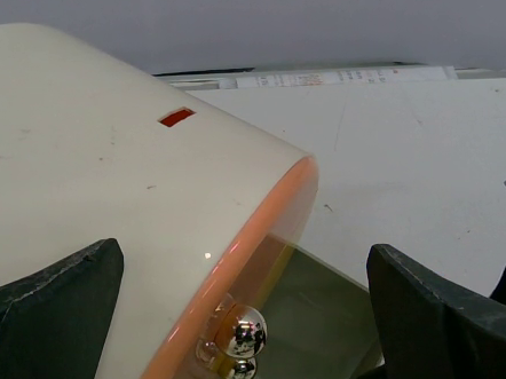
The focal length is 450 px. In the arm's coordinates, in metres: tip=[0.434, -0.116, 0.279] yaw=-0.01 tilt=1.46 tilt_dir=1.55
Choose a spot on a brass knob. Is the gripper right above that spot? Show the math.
Brass knob: pixel (238, 372)
Where the gripper would land: (240, 262)
Offset right in the image: about 0.009 m
Offset up in the image: about -0.013 m
Image right, in the arm's axes = (cos(yaw), sin(yaw)) = (cos(-0.01), sin(-0.01)) = (1.000, -0.010)
Image up, in the arm's axes = (-sin(yaw), cos(yaw)) = (0.010, 1.000)
Move = offset right * image right + offset up * image up = 0.009 * (1.000, -0.010) + (-0.013) * (0.010, 1.000) = (0.009, -0.013) m
Target = tip + move = (0.434, -0.116) + (0.009, -0.013) = (0.443, -0.129) m
Length of the move = sqrt(0.009^2 + (-0.013)^2) = 0.016 m
Lined up (within 0.02 m)? 0.016 < 0.02, so yes
